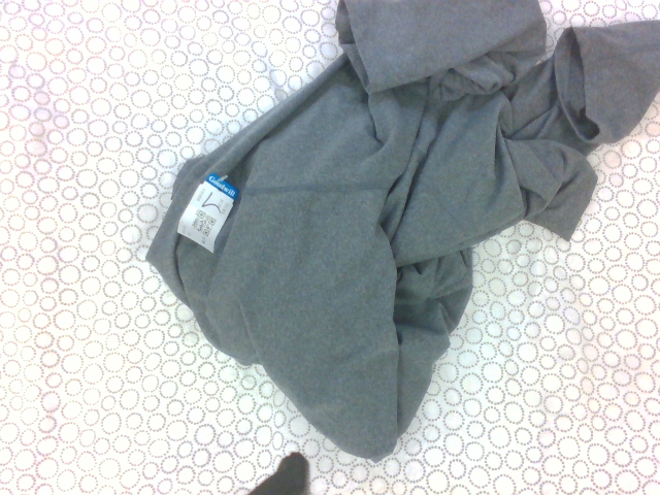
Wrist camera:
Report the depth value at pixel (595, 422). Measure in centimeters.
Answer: Estimated at 52.4 cm.
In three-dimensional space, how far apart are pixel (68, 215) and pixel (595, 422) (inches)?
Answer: Estimated: 18.5 in.
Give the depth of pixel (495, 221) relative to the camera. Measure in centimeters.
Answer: Estimated at 51.1 cm.
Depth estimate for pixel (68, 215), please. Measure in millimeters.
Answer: It's roughly 521 mm from the lens.
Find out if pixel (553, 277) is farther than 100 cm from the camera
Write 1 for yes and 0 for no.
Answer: 0
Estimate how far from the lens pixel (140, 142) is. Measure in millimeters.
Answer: 528 mm.
